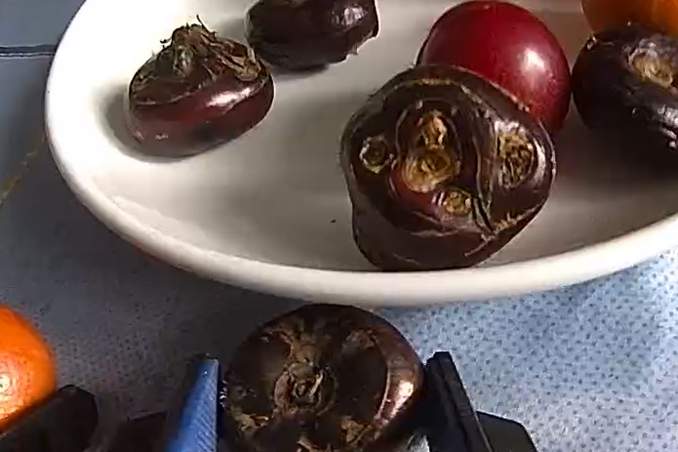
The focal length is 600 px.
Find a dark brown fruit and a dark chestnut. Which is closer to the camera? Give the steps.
Dark brown fruit: at (203, 88), depth ≈ 16.6 cm
Dark chestnut: at (447, 167), depth ≈ 11.3 cm
Comparison: 11.3 < 16.6
Closer: dark chestnut
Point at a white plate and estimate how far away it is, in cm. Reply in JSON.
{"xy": [258, 211], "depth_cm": 15.8}
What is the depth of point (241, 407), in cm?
11.5
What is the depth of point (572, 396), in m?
0.120
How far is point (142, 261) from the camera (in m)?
0.176
